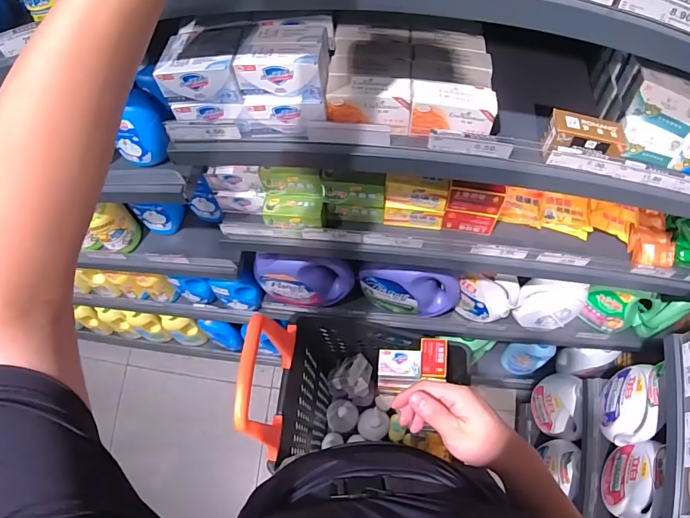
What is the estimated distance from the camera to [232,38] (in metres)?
0.496

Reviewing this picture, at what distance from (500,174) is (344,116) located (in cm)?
26.4

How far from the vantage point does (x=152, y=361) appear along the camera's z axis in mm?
1646

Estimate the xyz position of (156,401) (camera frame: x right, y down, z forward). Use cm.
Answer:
(-69.9, 52.2, 156.6)

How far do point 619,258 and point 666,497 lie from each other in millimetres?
477

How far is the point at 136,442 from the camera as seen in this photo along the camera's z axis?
59.39 inches

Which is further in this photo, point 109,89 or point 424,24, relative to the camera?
point 424,24

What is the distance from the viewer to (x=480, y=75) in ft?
1.745

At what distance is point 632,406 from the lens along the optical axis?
0.889 metres

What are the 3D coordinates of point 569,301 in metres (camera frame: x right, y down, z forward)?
(0.530, 0.091, 1.005)

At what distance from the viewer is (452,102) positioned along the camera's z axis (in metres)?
0.509

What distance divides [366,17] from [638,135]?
1.294 feet

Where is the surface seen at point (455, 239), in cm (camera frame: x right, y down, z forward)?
(19.0, -3.5, 78.4)

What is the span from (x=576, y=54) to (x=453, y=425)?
1.984ft

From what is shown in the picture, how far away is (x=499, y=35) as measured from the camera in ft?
2.058

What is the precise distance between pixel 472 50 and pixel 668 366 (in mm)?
680

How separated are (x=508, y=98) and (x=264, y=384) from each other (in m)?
1.263

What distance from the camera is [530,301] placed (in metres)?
1.031

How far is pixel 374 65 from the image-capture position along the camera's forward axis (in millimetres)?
537
